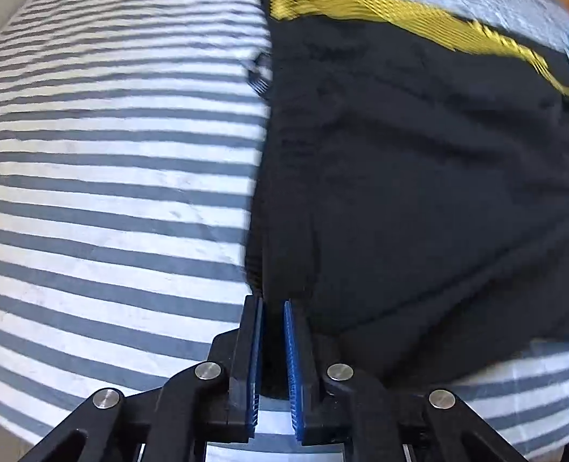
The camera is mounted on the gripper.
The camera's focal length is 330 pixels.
What depth does the camera see the striped bed seen at <55, 202> at?
[1] 18.0cm
[2] 9.2cm
=> [1] 18.0cm
Hey, which is nearer the camera, pixel <234, 164> or pixel <514, 106>?
[1] pixel <234, 164>
[2] pixel <514, 106>
=> [1] pixel <234, 164>
Camera distance of pixel <296, 187>?
[1] 12.3cm
[2] 18.5cm
=> [2] 18.5cm
Compute the depth of pixel <70, 290> in camera coordinates.
[1] 53.1cm
[2] 29.0cm
[3] 15.8cm
=> [3] 15.8cm
Estimate the distance that separates the striped bed seen at <55, 202> and pixel <514, 106>.
[1] 10.9cm
[2] 5.9cm
[3] 20.3cm
[4] 37.8cm
=> [4] 37.8cm
Is the camera closer to pixel <83, 2> than to pixel <326, 177>?
[1] Yes
[2] No
=> [2] No
distance from pixel <234, 164> to pixel <83, 2>?
[1] 22.6cm
[2] 35.6cm
=> [2] 35.6cm
